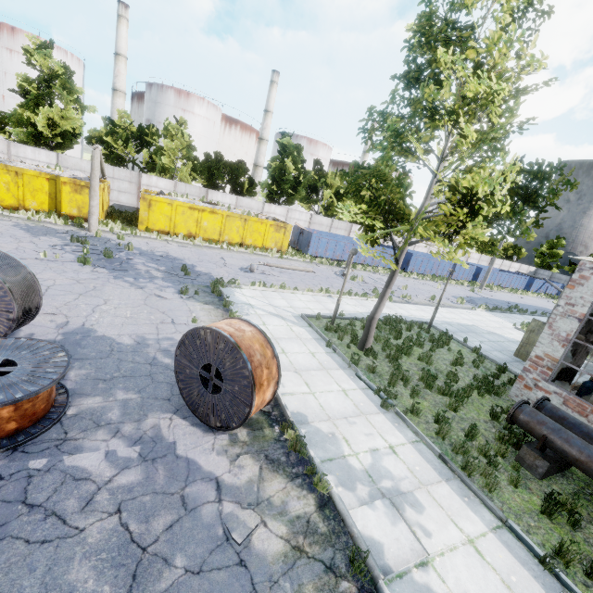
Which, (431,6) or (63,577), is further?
(431,6)

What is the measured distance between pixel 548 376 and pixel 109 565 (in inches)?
469

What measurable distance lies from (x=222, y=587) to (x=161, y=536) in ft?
3.42

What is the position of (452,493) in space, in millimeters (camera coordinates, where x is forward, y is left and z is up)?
(5855, -3083, -3888)

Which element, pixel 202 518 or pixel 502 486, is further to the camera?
pixel 502 486

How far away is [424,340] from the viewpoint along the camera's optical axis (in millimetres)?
12828

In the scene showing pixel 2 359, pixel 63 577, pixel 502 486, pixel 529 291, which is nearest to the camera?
pixel 63 577

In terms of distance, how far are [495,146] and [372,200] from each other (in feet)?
13.6

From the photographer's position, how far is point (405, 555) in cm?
448

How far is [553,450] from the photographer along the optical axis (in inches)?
262

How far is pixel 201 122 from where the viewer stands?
51906 mm

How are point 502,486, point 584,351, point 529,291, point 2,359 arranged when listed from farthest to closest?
point 529,291 → point 584,351 → point 502,486 → point 2,359

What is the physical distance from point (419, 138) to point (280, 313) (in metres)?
7.98

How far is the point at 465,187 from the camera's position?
841cm

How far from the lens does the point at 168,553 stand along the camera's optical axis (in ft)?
12.6

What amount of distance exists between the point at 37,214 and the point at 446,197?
75.9ft

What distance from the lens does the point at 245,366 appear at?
17.2 ft

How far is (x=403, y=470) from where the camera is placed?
6117 mm

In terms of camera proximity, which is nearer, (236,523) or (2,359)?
(236,523)

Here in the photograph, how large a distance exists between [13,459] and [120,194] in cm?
2677

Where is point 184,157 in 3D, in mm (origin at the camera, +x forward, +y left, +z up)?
(27703, 10432, 13029)

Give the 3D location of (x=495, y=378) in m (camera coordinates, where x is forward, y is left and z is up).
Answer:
(10.68, -7.16, -2.95)

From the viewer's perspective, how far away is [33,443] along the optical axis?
4.79 metres
